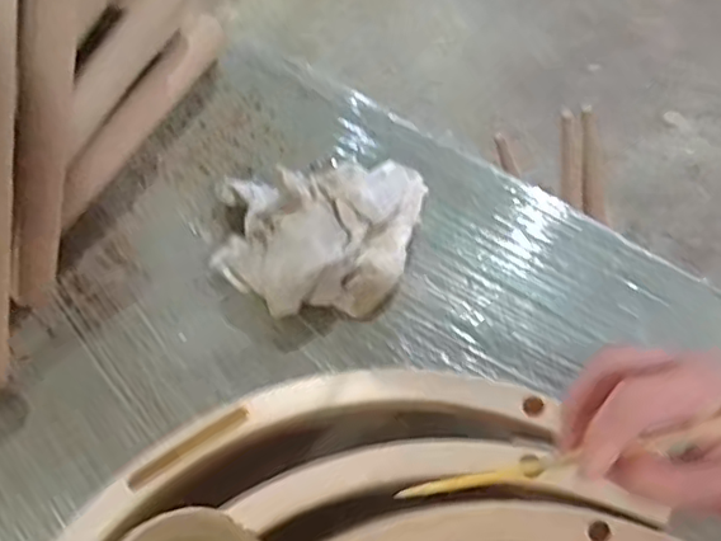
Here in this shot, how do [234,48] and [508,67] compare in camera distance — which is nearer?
[234,48]

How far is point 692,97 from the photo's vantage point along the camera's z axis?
1894 mm

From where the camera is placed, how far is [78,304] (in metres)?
0.66

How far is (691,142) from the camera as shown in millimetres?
1752

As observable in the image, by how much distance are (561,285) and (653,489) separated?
1.151 feet

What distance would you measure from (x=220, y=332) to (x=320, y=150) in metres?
0.22

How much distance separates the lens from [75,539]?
1.477 ft

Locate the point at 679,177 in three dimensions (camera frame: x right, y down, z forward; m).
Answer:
(0.749, -0.219, 1.628)

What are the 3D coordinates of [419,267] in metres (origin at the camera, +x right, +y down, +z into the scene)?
(0.054, -0.003, 0.648)

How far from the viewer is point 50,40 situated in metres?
0.53

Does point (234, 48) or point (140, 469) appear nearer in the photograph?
point (140, 469)

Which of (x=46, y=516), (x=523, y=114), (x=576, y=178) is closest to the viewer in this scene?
(x=46, y=516)

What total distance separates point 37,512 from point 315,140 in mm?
421

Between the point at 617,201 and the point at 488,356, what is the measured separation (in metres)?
1.19

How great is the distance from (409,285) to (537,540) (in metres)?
0.25

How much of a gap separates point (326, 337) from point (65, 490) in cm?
23.7

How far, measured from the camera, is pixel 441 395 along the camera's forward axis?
1.659ft

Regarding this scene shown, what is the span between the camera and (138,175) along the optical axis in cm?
73.4

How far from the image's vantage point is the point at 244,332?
630 millimetres

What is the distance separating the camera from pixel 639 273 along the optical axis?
0.62 m

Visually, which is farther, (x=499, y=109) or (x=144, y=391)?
(x=499, y=109)

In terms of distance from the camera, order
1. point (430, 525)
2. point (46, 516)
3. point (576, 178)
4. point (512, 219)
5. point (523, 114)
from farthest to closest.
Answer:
point (523, 114) → point (576, 178) → point (512, 219) → point (46, 516) → point (430, 525)

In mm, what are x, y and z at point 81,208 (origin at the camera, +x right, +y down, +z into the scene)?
(-260, -58, 681)
